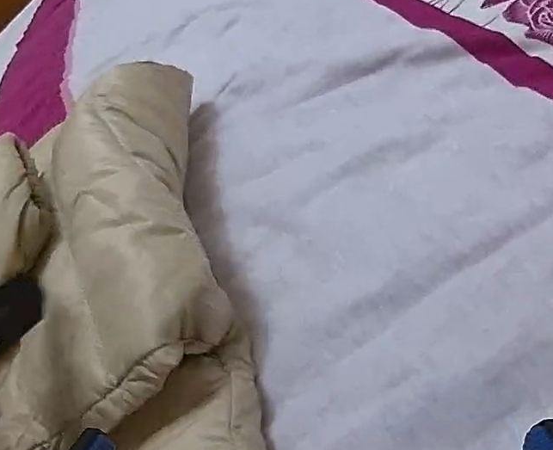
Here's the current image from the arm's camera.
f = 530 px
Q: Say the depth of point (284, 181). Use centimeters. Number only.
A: 20.4
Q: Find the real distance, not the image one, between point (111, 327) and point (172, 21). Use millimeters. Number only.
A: 291
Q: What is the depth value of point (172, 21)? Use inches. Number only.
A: 15.1
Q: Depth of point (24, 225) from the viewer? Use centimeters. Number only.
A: 20.0
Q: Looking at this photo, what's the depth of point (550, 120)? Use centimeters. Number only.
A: 14.8
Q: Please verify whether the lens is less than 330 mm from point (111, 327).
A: yes
